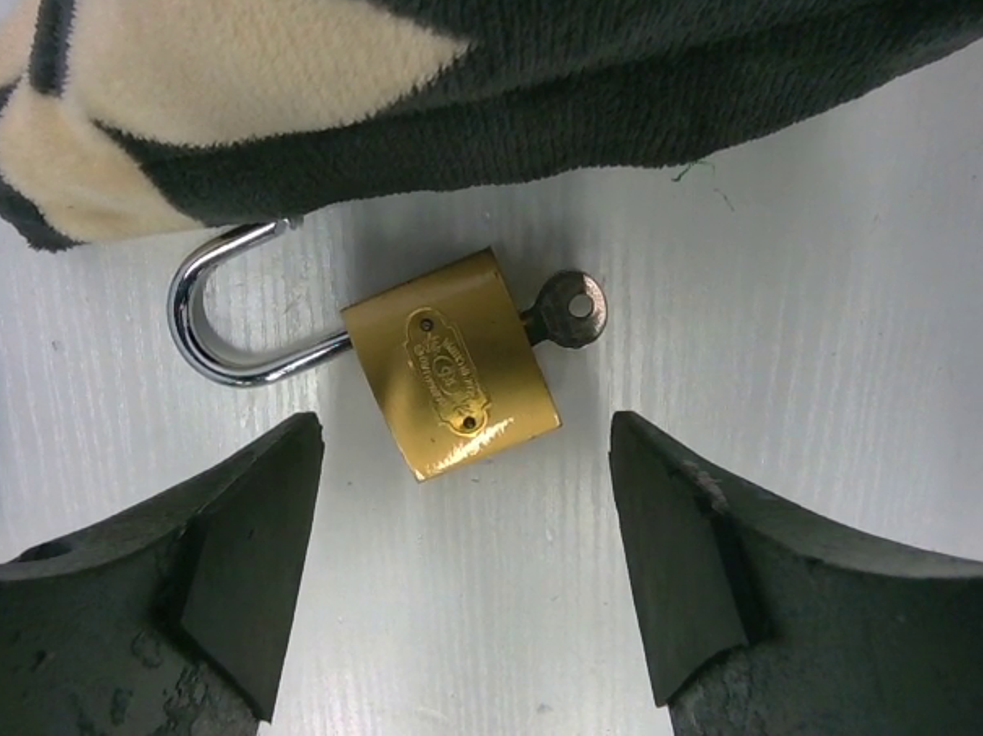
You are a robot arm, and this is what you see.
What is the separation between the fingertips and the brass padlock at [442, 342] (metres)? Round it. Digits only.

0.02

